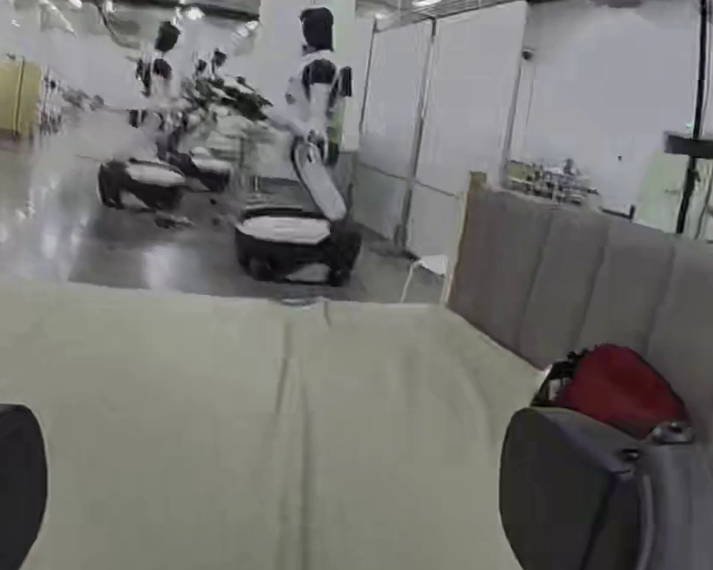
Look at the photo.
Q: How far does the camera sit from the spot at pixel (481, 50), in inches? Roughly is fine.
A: around 110 inches
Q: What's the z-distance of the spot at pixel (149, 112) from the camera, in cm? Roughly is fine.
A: around 346 centimetres
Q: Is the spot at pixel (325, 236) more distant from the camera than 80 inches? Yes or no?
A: yes
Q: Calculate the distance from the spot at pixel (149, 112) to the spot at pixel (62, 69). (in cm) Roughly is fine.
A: around 431 centimetres
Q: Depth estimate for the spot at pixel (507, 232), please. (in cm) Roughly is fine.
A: around 116 centimetres
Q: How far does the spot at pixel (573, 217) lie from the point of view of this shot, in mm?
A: around 965 millimetres
